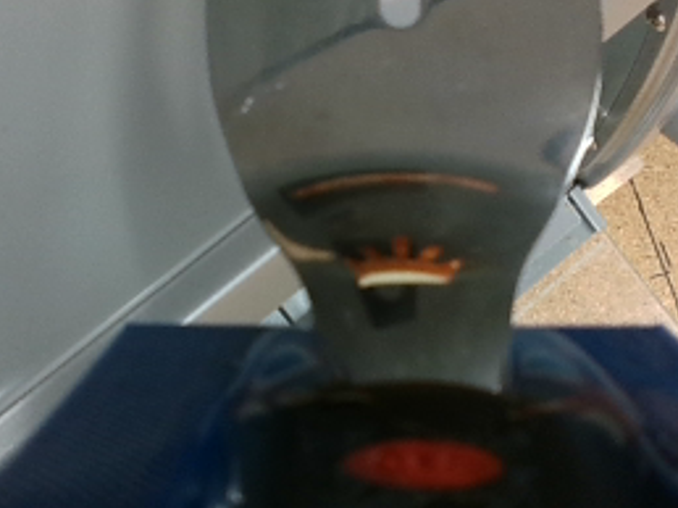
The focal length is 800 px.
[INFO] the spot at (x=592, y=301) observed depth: 41.2 centimetres
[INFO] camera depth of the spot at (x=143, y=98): 16.4 centimetres
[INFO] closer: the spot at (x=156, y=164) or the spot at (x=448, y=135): the spot at (x=448, y=135)
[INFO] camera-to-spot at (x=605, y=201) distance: 42.5 centimetres
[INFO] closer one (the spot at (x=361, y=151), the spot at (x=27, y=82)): the spot at (x=361, y=151)
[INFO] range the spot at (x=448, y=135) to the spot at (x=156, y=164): 8.6 centimetres
